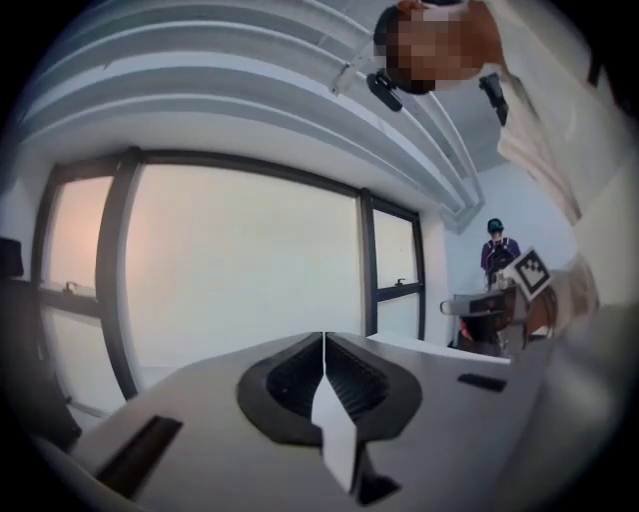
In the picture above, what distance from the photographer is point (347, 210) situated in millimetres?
1277

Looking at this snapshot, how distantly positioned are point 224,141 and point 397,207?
5.623 feet

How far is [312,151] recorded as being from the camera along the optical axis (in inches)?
33.96

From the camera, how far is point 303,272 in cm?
101.5

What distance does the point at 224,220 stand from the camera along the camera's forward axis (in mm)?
808

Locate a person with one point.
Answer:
(496,241)

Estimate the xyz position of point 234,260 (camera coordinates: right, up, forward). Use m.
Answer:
(-0.531, -0.009, 0.817)

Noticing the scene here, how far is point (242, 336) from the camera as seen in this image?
778mm

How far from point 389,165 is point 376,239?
67.2 centimetres

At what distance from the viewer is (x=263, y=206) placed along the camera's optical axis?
93.1 cm

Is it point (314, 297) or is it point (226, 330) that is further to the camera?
point (314, 297)

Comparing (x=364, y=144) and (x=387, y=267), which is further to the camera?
(x=387, y=267)

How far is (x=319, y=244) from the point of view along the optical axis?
1100 millimetres

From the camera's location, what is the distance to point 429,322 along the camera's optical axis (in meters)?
1.650

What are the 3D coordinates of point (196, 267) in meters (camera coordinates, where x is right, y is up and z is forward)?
(-0.725, -0.048, 0.708)

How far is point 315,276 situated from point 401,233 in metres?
1.197

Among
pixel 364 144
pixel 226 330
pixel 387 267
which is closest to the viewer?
pixel 226 330

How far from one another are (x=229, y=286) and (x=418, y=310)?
2.018 m
